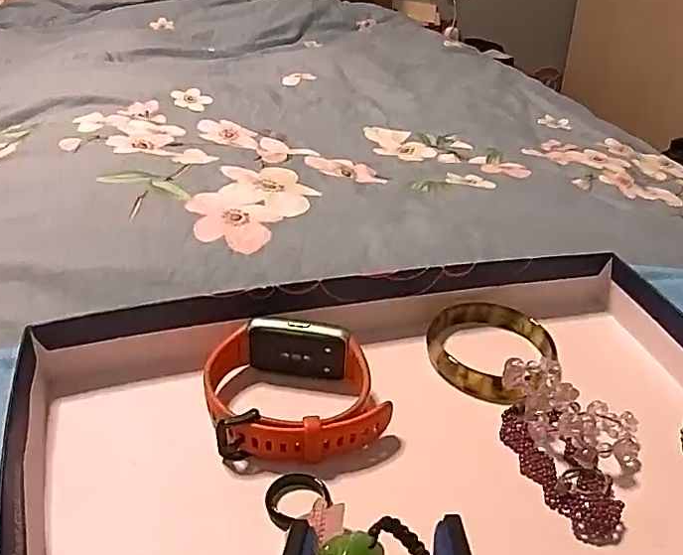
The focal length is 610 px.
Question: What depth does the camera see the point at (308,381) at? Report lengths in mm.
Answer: I'd say 253 millimeters.

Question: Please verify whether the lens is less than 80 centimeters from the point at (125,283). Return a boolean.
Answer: True

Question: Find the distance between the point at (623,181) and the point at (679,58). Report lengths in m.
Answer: Straight line: 1.493 meters.

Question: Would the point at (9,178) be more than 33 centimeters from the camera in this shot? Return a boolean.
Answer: True

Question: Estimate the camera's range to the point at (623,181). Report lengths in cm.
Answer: Roughly 76.7 centimeters.

